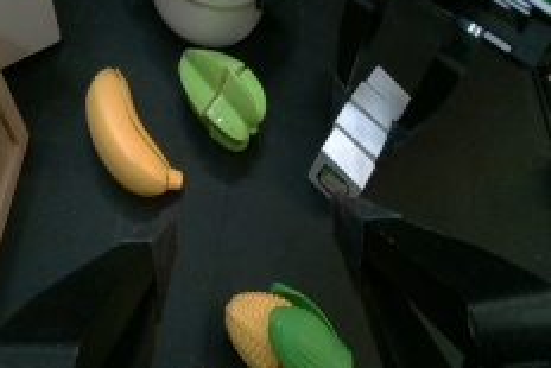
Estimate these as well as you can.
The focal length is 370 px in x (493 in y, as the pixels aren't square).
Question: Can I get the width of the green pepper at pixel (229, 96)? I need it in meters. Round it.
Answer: It measures about 0.05 meters.

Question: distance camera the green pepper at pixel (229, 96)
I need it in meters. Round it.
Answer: I'd estimate 0.29 meters.

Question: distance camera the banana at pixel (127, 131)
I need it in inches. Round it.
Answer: Around 11 inches.

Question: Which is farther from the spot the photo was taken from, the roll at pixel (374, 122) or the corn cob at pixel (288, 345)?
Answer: The roll, it's more distant.

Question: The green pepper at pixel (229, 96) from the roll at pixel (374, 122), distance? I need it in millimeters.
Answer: Best guess: 115 millimeters.

